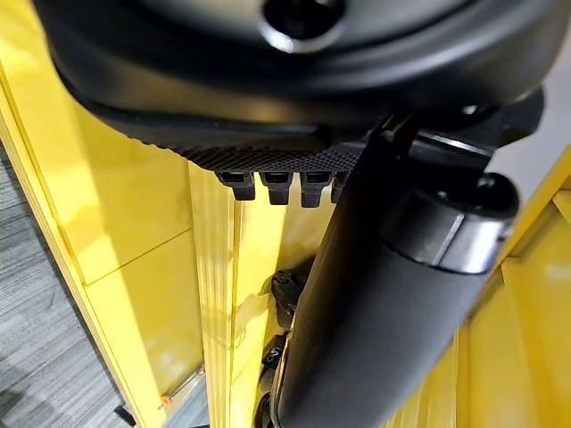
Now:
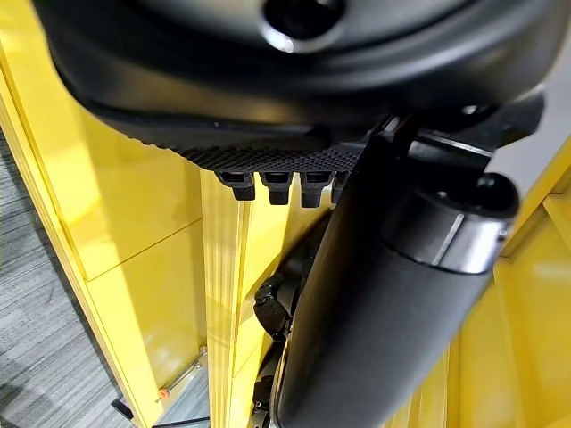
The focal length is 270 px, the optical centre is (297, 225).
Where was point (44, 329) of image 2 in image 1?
[45, 335]
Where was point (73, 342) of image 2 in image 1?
[74, 348]
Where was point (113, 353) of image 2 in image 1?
[114, 359]
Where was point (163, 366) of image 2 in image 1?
[166, 372]
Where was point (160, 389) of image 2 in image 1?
[162, 395]
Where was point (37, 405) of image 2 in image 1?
[39, 411]
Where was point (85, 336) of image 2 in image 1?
[87, 342]
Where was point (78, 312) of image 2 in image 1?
[79, 317]
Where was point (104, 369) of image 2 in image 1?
[107, 375]
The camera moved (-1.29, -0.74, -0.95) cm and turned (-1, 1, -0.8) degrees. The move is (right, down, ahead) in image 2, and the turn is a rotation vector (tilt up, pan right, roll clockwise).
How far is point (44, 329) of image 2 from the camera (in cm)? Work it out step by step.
Match in image 1: (45, 335)
Lens distortion: small
Corrected for the turn = (45, 335) rotated by (1, -1, 0.8) degrees = (36, 328)
Parallax in x = 36 - 44 = -8 px, too small to triangulate
Depth ≈ 73.4 cm
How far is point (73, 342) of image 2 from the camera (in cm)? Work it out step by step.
Match in image 1: (74, 348)
Lens distortion: small
Corrected for the turn = (74, 348) rotated by (1, -1, 0.8) degrees = (66, 341)
Parallax in x = 66 - 73 = -7 px, too small to triangulate
Depth ≈ 81.2 cm
